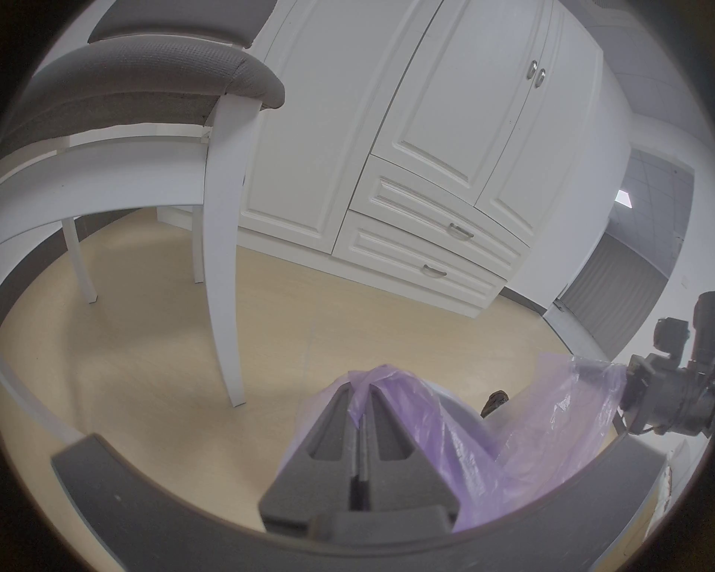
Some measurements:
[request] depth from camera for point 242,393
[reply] approx. 26.4cm
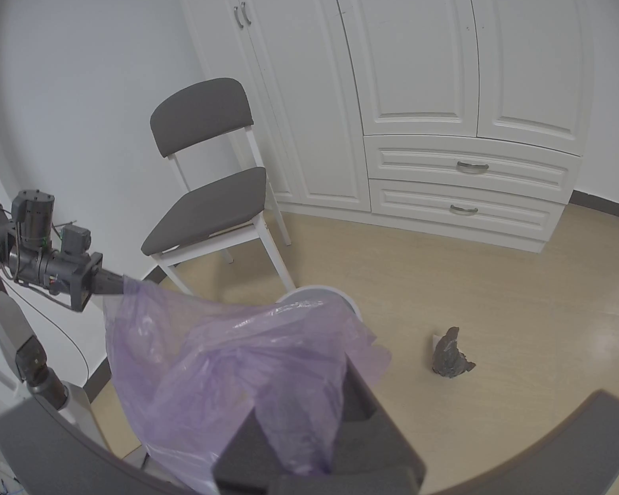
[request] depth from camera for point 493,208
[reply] approx. 59.5cm
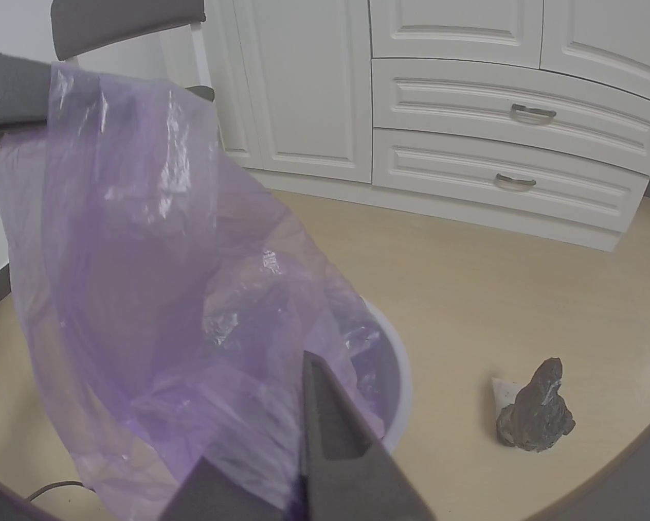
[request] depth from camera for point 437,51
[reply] approx. 47.9cm
